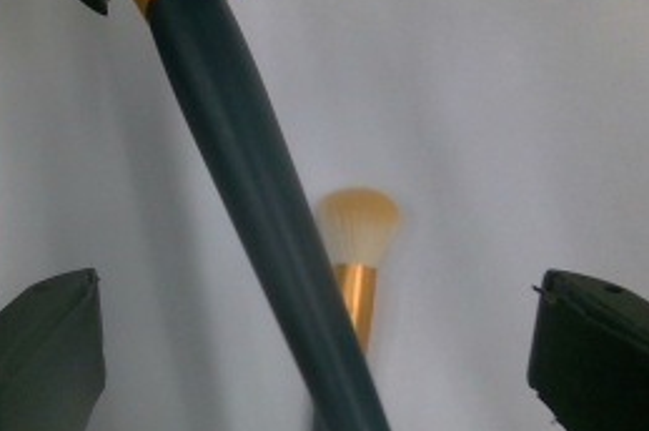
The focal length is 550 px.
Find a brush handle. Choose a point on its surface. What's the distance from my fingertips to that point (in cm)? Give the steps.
Where the fingertips would meet: at (310, 294), depth ≈ 11.2 cm
Brush handle: at (204, 51), depth ≈ 10.3 cm
Forward = object depth − fingertip depth = 10.3 − 11.2 = -0.9 cm
Right of the fingertips ≈ -2.1 cm
Down from the fingertips ≈ -4.7 cm
Distance = √(forward² + right² + down²) = √((-0.9)² + (-2.1)² + (-4.7)²) = 5.2 cm
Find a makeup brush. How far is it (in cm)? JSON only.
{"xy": [359, 211], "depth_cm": 20.0}
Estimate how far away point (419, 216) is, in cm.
22.4
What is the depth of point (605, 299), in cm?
8.2
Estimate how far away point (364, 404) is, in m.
0.109
